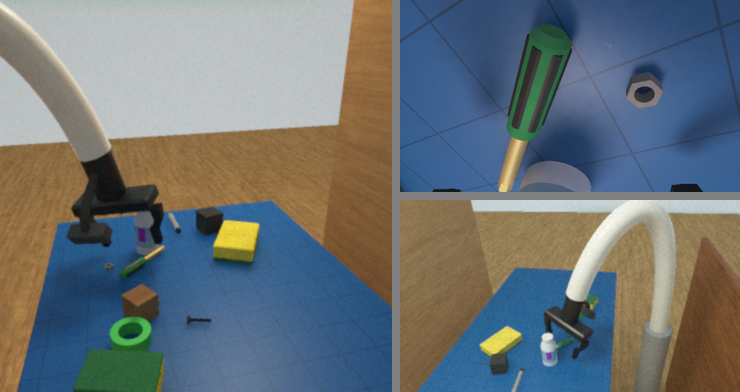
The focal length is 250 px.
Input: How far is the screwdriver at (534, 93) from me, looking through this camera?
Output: roughly 9.8 centimetres
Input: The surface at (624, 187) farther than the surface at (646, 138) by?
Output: roughly 2.5 centimetres
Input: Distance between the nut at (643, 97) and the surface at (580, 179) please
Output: roughly 6.6 centimetres
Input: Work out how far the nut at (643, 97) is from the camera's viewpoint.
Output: roughly 10.6 centimetres
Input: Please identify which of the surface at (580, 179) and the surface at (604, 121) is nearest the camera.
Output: the surface at (604, 121)
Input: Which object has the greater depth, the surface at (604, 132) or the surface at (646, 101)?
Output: the surface at (604, 132)
